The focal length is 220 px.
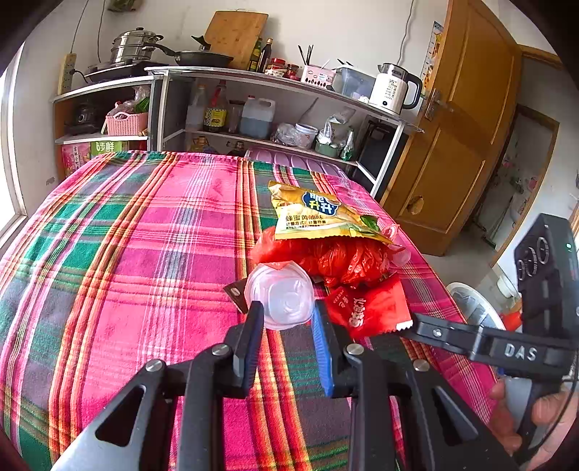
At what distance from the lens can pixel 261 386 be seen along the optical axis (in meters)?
0.120

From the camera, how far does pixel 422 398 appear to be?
4.6cm

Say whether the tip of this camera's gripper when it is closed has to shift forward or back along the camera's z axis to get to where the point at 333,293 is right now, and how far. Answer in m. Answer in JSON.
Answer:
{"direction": "forward", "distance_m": 0.037}

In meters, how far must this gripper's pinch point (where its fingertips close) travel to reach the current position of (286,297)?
0.007

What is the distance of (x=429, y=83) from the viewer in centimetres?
68.0

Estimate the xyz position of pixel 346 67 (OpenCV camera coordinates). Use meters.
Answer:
(0.284, -0.849, 0.753)

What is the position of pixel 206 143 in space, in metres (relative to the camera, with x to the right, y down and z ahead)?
(-0.441, -0.581, 1.077)

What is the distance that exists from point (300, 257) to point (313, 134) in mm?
1085

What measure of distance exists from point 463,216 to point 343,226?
1581 mm

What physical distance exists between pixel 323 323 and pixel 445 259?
1822 mm

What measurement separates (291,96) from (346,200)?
101.7 centimetres

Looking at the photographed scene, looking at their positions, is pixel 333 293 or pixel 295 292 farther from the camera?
pixel 333 293

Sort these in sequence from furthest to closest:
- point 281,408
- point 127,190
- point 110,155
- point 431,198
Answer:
point 431,198
point 110,155
point 127,190
point 281,408

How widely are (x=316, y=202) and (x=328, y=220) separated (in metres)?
0.034

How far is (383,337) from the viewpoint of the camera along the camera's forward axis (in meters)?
0.170

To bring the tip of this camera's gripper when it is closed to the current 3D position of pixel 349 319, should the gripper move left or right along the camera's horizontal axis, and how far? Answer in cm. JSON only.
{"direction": "right", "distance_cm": 4.7}

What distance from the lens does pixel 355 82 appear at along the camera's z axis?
806 millimetres

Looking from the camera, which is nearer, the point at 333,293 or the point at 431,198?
the point at 333,293

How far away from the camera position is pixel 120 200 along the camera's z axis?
0.219m

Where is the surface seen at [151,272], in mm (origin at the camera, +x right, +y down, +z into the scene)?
(-114, 20, 163)

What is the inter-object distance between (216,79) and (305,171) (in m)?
0.893

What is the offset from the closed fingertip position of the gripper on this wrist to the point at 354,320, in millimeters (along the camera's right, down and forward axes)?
(51, 18, 22)

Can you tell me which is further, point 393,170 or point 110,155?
point 393,170

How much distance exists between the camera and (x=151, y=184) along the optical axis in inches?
10.35

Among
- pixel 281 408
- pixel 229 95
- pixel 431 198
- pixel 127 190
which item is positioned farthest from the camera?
pixel 431 198

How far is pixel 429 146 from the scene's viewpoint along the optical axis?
2.865ft

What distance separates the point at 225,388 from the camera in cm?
6.3
